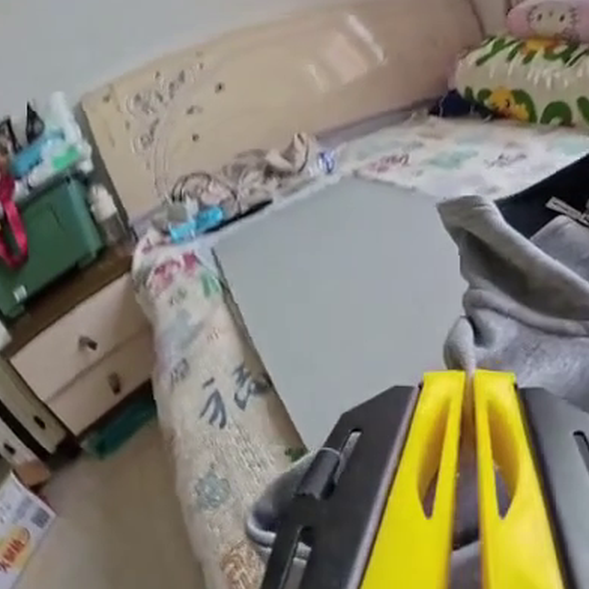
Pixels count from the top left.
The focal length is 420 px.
**Does the surface at <265, 27> or the surface at <110, 371> sit farther from the camera?**
the surface at <265, 27>

**Distance from the surface at <265, 27> to the surface at <227, 45>?**
0.30 m

**Could you estimate how far the surface at <421, 283> is from the camera?**
0.94 m

**does the surface at <416, 164> sit further than 1 m away from the lens
True or false?**
true

**Using depth, how far is the surface at <310, 18> from the surface at <416, 164>?**
1.90 m

**what is distance of the surface at <310, 18> to the camera**
2.95 m

**Estimate the true distance between the surface at <284, 96> and the surface at <110, 371>.**
2.13 m

